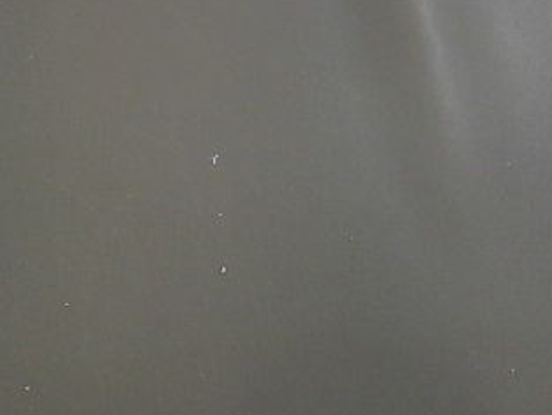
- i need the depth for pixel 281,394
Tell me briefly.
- Roughly 46.5 cm.
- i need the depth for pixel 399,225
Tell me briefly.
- Roughly 51.5 cm.
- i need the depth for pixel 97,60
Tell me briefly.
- Roughly 52.0 cm.
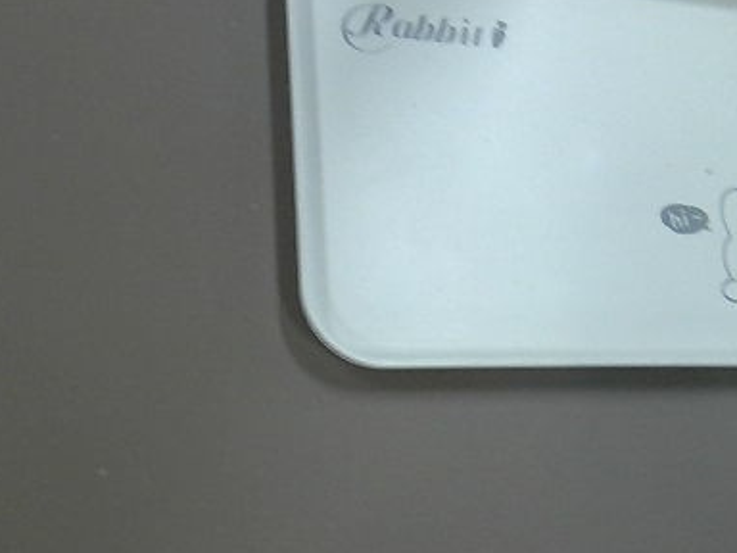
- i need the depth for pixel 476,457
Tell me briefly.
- Roughly 37.6 cm.
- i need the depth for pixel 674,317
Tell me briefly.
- Roughly 43.2 cm.
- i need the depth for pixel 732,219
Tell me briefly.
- Roughly 46.5 cm.
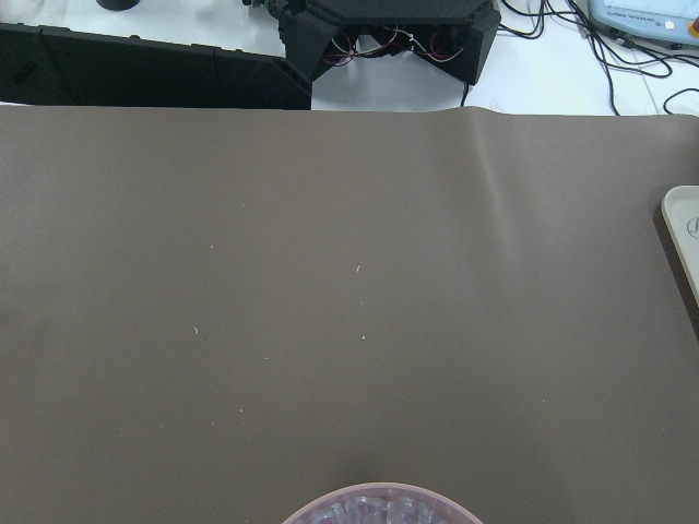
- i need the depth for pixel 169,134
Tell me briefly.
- Roughly 55.2 cm.
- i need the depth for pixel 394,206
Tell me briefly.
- Roughly 54.3 cm.
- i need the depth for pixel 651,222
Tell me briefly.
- Roughly 56.8 cm.
